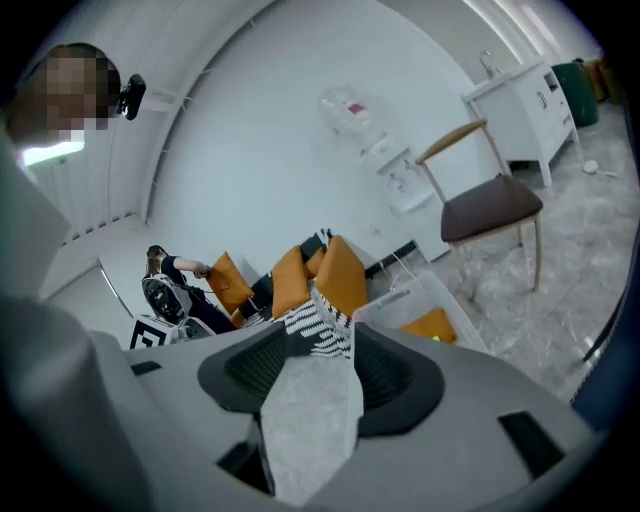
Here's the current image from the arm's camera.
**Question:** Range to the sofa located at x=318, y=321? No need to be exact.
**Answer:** approx. 763 millimeters

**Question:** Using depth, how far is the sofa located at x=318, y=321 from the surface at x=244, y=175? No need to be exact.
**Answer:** approx. 1274 millimeters

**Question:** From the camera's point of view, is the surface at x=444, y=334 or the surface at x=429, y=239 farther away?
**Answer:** the surface at x=429, y=239

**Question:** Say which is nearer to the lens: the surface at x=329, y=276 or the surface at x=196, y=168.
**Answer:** the surface at x=329, y=276

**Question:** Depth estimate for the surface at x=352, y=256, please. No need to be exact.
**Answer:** approx. 1179 millimeters

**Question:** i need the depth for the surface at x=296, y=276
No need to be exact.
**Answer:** approx. 1071 millimeters

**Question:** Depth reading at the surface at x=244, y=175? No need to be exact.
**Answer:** approx. 1148 millimeters

